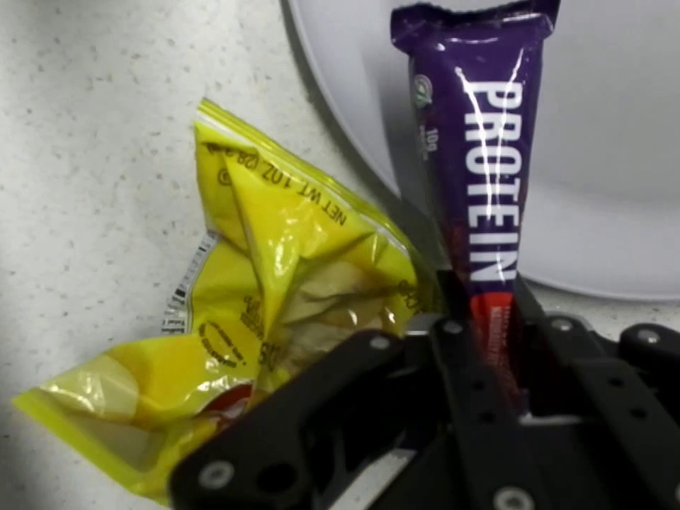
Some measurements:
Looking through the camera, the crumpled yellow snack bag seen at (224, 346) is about 20 centimetres away.
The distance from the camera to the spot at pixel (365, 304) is 19 centimetres.
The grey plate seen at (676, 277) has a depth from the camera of 18 centimetres.
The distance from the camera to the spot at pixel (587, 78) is 18 centimetres.
